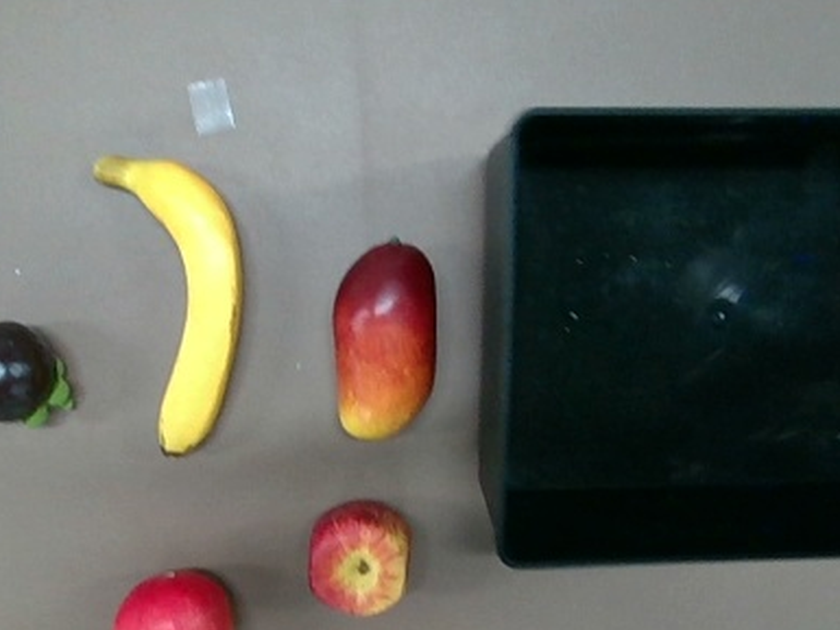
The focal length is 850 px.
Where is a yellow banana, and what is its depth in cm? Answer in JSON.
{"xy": [199, 301], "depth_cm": 51.2}
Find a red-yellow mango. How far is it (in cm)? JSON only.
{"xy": [382, 341], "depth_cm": 49.3}
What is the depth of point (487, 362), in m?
0.521
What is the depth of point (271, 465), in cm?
56.6
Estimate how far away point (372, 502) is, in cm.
55.8
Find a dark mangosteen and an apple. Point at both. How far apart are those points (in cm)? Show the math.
Dark mangosteen: at (7, 371), depth: about 49.6 cm
Apple: at (361, 554), depth: about 52.0 cm
Offset across the image: about 23.6 cm
Depth offset = 52.0 - 49.6 = 2.4 cm
Distance = sqrt(offset across the image^2 + depth offset^2) = sqrt(23.6^2 + 2.4^2) = 23.7 cm
